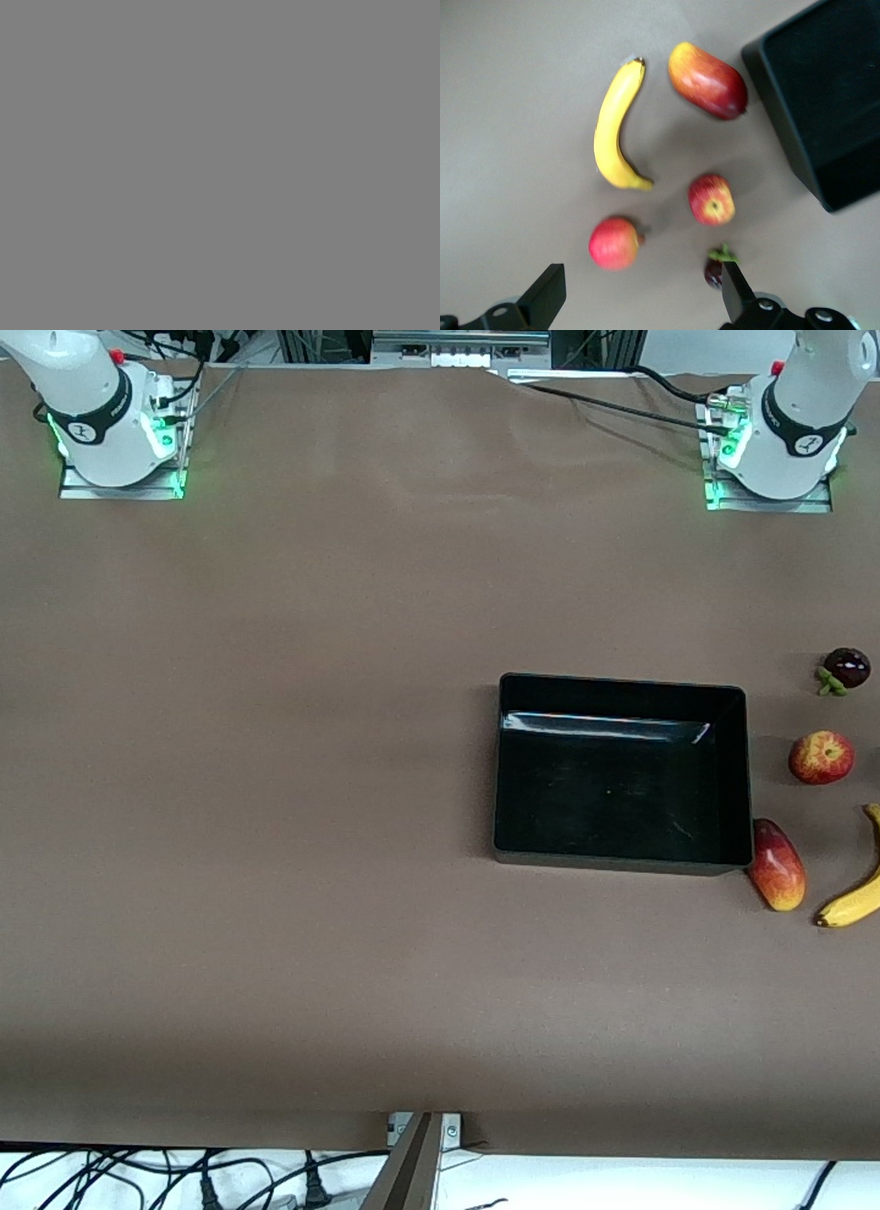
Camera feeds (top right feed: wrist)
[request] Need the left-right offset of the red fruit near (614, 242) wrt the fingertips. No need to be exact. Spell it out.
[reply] six centimetres left
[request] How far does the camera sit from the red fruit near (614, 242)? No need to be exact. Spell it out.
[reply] thirty-nine centimetres
